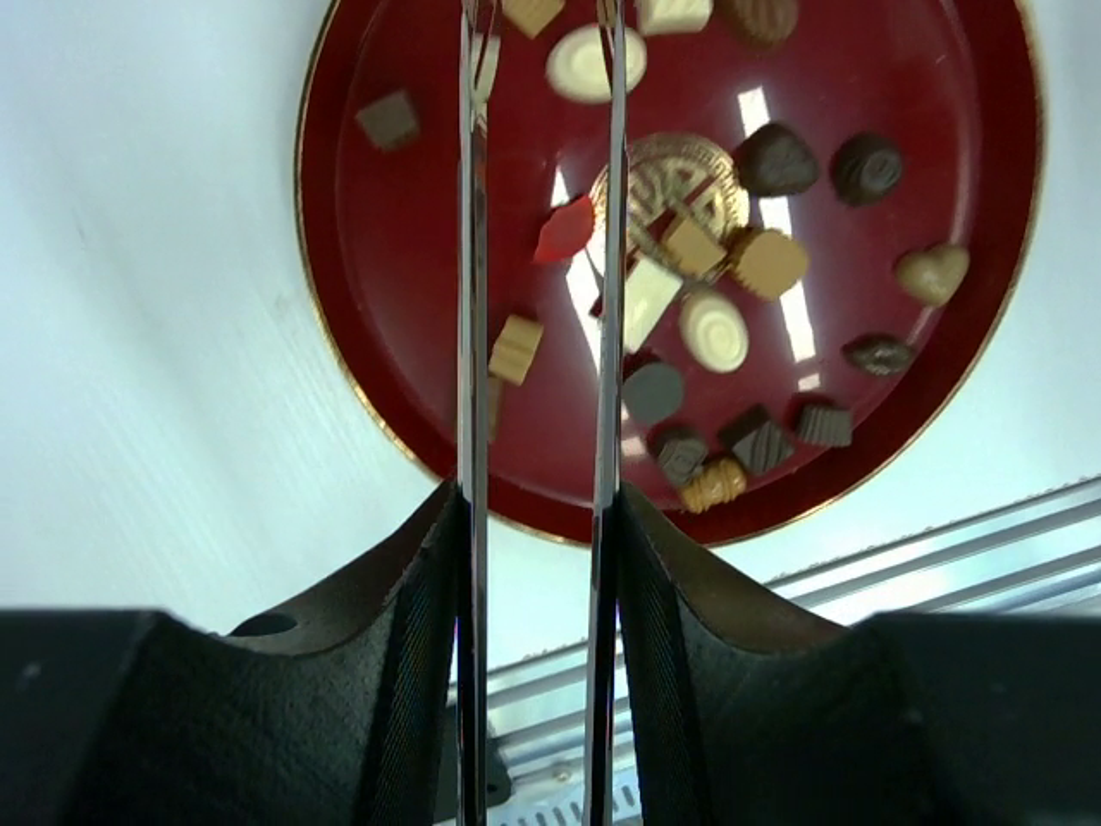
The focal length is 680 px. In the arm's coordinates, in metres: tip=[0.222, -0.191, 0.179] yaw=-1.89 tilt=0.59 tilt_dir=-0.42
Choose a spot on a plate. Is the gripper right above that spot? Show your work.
Plate: pixel (926, 73)
Going straight down, the gripper lands at: (518, 362)
Offset right in the image ≈ 0.171 m
Offset up in the image ≈ 0.117 m
Image right, in the arm's axes = (cos(yaw), sin(yaw)) = (cos(-1.89), sin(-1.89)) = (-0.314, -0.949)
Image up, in the arm's axes = (-sin(yaw), cos(yaw)) = (0.949, -0.314)
Move = offset right * image right + offset up * image up = 0.171 * (-0.314, -0.949) + 0.117 * (0.949, -0.314) = (0.057, -0.199) m
Goal = tip + move = (0.222, -0.191) + (0.057, -0.199) = (0.279, -0.390) m
Distance to move = sqrt(0.057^2 + (-0.199)^2) = 0.207 m
Lined up (within 0.02 m)? 0.207 >= 0.02, so no
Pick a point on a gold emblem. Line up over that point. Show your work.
Gold emblem: pixel (682, 172)
Going straight down, the gripper lands at: (518, 362)
Offset right in the image ≈ 0.070 m
Offset up in the image ≈ 0.077 m
Image right, in the arm's axes = (cos(yaw), sin(yaw)) = (cos(-1.89), sin(-1.89)) = (-0.314, -0.949)
Image up, in the arm's axes = (-sin(yaw), cos(yaw)) = (0.949, -0.314)
Move = offset right * image right + offset up * image up = 0.070 * (-0.314, -0.949) + 0.077 * (0.949, -0.314) = (0.051, -0.091) m
Goal = tip + move = (0.222, -0.191) + (0.051, -0.091) = (0.273, -0.282) m
Distance to move = sqrt(0.051^2 + (-0.091)^2) = 0.104 m
Lined up already (within 0.02 m)? 0.104 >= 0.02, so no
